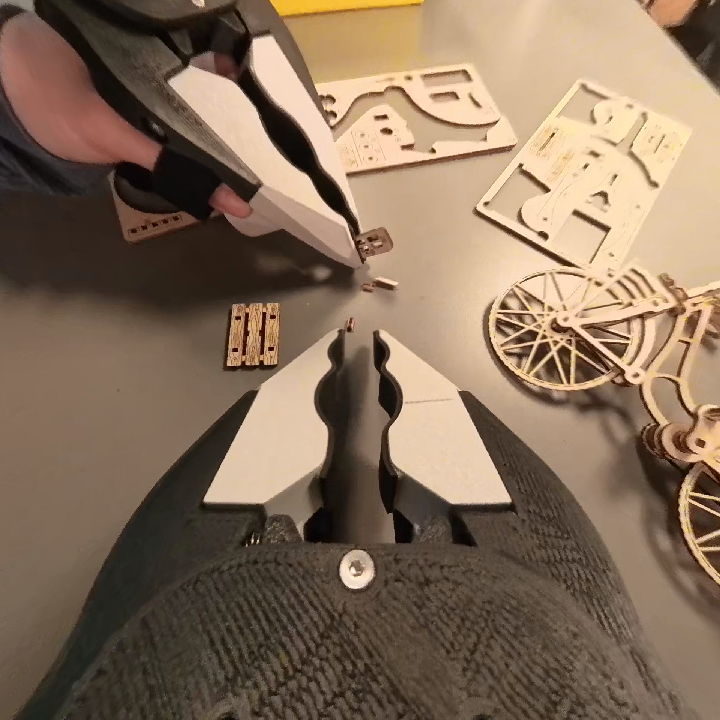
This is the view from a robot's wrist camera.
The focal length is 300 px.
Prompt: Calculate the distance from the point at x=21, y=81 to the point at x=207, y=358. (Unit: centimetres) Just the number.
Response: 12.4

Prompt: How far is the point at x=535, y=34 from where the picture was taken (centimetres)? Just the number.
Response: 25.7

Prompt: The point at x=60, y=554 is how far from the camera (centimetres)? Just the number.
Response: 12.5

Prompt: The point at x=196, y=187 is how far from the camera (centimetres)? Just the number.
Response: 13.2

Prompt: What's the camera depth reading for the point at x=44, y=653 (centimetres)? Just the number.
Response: 11.5

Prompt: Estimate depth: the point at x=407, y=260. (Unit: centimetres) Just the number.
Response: 17.9

